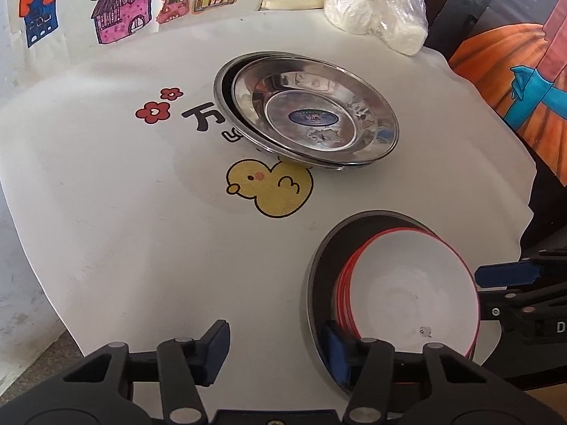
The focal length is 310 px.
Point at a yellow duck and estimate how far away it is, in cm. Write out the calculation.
Position in the image: (268, 185)
Edges: (226, 186), (312, 191)
Span in pixels = √((312 - 226)² + (191 - 186)²) = 86 px
Physical span ≈ 6.9 cm
Depth = focal length × physical span / span in pixels = 310 × 6.9 / 86 = 24.9 cm
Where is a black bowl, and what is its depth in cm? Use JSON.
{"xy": [313, 275], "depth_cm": 15.3}
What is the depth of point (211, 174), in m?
0.23
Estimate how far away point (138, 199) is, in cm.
20.1
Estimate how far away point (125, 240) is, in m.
0.19
